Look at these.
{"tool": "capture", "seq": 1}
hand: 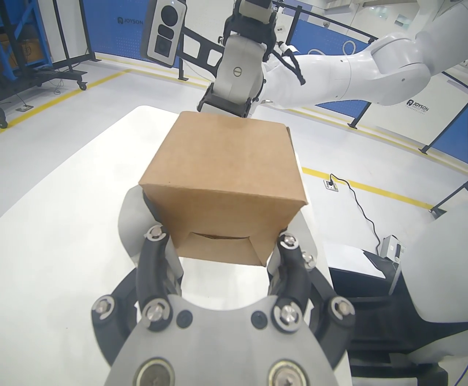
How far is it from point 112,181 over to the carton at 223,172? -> 14.2 inches.
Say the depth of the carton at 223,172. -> 3.5 inches.
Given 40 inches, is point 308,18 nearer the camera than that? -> No.
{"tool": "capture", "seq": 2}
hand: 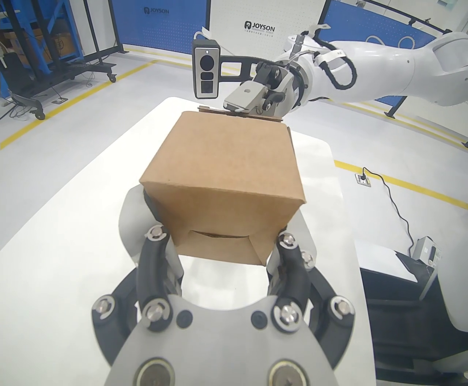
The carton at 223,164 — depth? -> 3.6 inches.
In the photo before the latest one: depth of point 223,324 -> 2.2 inches.
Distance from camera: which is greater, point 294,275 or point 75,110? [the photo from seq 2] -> Point 75,110.
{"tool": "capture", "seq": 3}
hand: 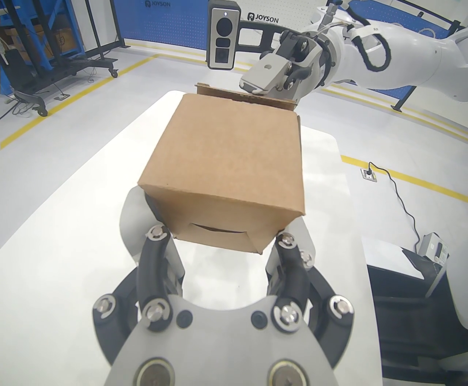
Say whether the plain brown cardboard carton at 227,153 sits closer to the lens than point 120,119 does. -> Yes.
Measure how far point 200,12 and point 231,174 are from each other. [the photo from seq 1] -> 123.4 inches.
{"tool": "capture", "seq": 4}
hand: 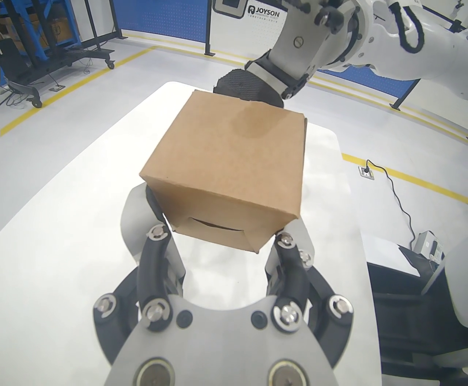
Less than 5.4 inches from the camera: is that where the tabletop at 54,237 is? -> No.
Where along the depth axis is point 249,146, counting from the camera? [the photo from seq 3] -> 4.0 inches.
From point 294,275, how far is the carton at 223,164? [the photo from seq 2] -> 2.4 inches.
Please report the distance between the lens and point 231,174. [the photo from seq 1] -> 3.5 inches.
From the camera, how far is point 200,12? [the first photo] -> 83.3 inches.
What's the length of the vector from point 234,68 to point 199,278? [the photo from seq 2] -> 122.9 inches.
